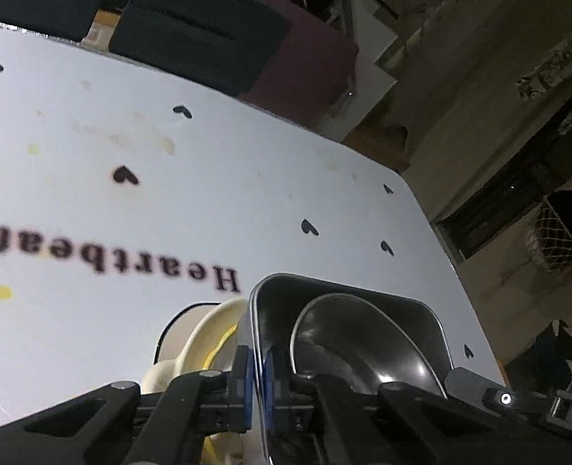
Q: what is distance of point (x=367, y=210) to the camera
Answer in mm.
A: The depth is 629 mm.
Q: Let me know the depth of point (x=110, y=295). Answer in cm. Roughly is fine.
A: Looks like 27 cm.
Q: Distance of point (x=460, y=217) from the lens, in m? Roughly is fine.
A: 2.71 m or so.
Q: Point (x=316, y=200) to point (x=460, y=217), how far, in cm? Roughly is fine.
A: About 248 cm, straight-line.
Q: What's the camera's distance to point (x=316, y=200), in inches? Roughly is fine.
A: Its depth is about 22 in.
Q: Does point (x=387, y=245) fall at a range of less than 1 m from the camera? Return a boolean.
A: true
